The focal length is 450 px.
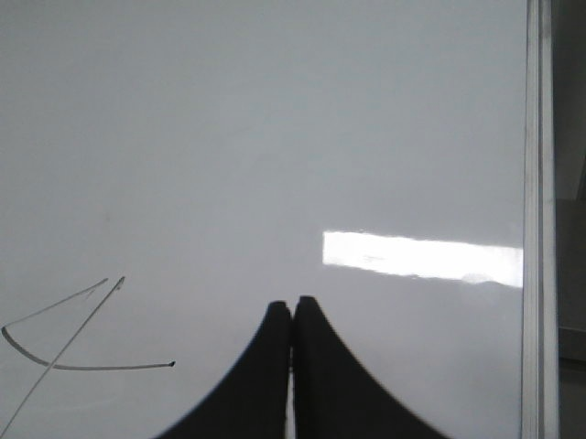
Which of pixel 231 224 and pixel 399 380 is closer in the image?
pixel 399 380

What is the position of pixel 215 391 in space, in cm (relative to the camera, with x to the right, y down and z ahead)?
(-1.3, 3.0, 7.4)

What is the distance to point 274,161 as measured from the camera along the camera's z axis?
0.40 meters

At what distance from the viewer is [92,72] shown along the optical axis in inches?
19.71

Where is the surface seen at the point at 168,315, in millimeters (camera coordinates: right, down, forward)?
(-98, 81, 342)

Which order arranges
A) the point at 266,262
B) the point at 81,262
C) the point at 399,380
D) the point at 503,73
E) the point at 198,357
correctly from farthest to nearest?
the point at 503,73, the point at 81,262, the point at 266,262, the point at 198,357, the point at 399,380

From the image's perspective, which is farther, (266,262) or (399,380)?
(266,262)

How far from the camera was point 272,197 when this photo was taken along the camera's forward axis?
0.38 meters

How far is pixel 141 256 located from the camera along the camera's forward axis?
371mm

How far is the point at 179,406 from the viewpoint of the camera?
0.31 metres

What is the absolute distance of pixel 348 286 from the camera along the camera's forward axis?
1.085 ft

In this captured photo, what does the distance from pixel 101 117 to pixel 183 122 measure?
0.09 m

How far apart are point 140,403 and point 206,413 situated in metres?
0.28

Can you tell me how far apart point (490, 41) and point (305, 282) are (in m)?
0.29

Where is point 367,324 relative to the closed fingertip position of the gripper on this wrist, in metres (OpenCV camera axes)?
(0.049, 0.048, 0.198)

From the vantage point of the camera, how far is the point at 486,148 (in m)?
0.37

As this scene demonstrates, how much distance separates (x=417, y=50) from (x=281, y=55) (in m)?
0.14

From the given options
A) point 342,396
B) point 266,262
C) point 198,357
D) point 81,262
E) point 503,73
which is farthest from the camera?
point 503,73

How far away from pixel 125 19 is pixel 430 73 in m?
0.36

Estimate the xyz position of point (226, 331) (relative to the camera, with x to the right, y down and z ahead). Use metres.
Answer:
(-0.051, 0.089, 0.328)

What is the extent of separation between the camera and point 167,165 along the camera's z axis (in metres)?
0.42

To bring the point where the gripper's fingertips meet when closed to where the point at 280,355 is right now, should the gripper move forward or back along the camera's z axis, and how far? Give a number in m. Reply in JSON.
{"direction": "back", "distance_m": 0.032}

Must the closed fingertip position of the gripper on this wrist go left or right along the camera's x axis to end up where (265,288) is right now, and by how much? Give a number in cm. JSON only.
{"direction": "left", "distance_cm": 2.5}

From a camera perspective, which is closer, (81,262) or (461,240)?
(461,240)

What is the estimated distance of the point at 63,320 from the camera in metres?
0.35

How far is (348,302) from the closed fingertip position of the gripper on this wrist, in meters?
0.21

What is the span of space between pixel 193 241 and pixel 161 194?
61mm
